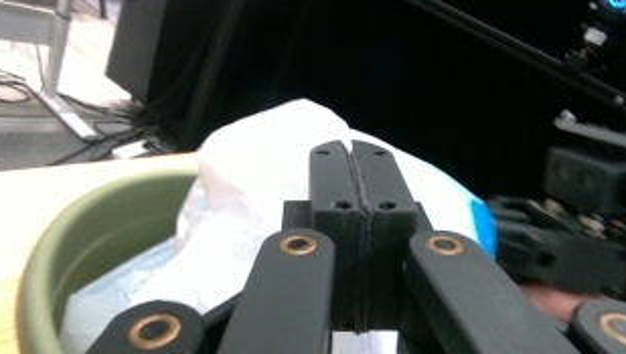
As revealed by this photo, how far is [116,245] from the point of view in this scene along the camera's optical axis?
0.830 ft

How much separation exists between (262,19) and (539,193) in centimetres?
110.2

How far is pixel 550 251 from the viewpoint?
0.209 m

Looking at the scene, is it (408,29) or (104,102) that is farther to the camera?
(104,102)

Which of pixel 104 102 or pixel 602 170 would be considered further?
pixel 104 102

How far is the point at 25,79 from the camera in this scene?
2003 millimetres

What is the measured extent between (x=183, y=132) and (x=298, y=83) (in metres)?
0.542

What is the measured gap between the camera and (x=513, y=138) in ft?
3.893

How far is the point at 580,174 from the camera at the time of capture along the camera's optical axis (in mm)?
238

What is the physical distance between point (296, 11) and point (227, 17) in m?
0.249

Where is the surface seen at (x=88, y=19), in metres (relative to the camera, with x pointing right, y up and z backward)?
(-1.632, 1.147, -3.241)

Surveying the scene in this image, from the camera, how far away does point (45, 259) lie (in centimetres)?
17.3

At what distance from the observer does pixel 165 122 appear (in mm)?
2025

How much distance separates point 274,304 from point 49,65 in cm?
220.9

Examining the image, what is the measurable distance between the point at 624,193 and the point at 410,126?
1162 millimetres

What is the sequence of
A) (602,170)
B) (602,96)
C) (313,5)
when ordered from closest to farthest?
(602,170)
(602,96)
(313,5)

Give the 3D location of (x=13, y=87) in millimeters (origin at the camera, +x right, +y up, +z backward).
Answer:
(-1305, 388, -1935)

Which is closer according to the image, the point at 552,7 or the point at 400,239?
the point at 400,239

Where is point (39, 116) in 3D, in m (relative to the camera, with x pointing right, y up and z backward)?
(-1.128, 0.250, -1.831)

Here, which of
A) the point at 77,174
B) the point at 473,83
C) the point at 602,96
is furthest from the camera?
the point at 473,83

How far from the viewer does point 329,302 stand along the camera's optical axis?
0.064 m

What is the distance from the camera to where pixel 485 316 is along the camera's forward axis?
5.8cm

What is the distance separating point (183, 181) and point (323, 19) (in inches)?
54.49
